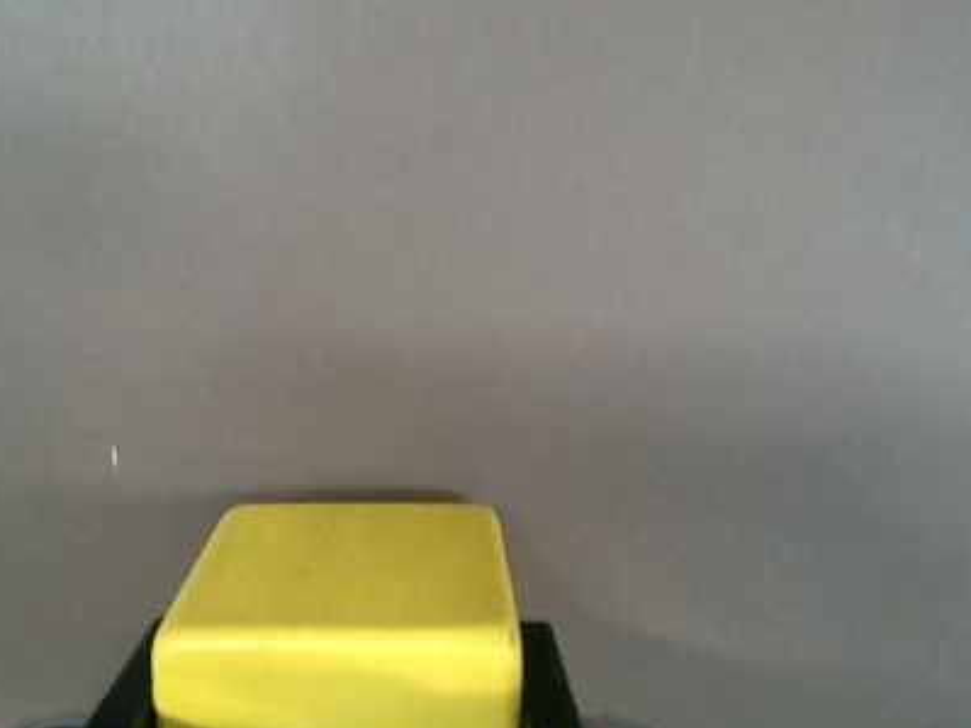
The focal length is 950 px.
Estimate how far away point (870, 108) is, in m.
0.164
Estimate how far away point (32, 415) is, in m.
0.173
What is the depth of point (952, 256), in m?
0.168
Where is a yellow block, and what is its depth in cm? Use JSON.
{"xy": [341, 639], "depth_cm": 12.6}
